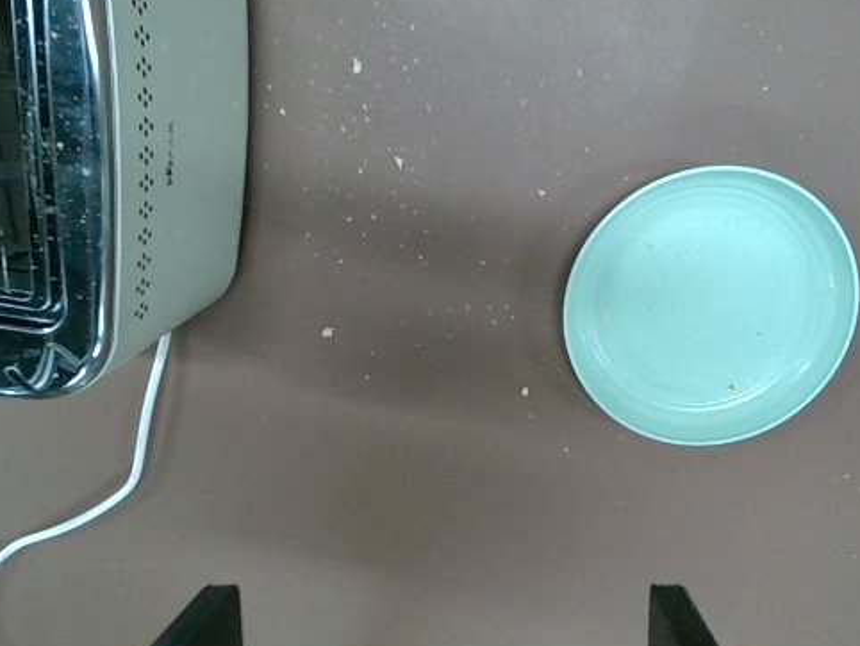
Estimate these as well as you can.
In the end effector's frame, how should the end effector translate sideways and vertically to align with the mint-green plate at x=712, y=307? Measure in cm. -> Shift 16.5 cm right and 5.5 cm up.
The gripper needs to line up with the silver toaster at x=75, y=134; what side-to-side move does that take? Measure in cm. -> Roughly 16.5 cm left.
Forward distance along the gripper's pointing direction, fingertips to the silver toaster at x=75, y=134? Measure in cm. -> Estimated 13.6 cm.
